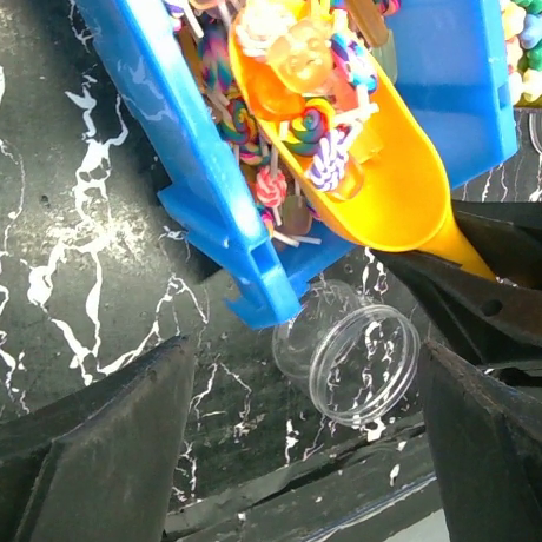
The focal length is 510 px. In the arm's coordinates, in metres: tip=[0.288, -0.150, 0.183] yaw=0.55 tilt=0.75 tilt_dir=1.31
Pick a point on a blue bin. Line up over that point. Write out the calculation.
Blue bin: pixel (281, 285)
Going straight down, the gripper lands at: (135, 223)
Offset right in the image ≈ 0.023 m
Offset up in the image ≈ -0.004 m
Image right, in the arm's axes = (cos(yaw), sin(yaw)) = (cos(0.55), sin(0.55)) = (0.853, 0.523)
Image up, in the arm's axes = (-sin(yaw), cos(yaw)) = (-0.523, 0.853)
Move = offset right × image right + offset up × image up = 0.023 × (0.853, 0.523) + (-0.004) × (-0.523, 0.853) = (0.022, 0.009) m
Target = tip + move = (0.288, -0.150) + (0.022, 0.009) = (0.310, -0.141) m
Length of the move = √(0.022² + 0.009²) = 0.024 m
Lined up before the move (within 0.02 m)? 0.024 ≥ 0.02, so no
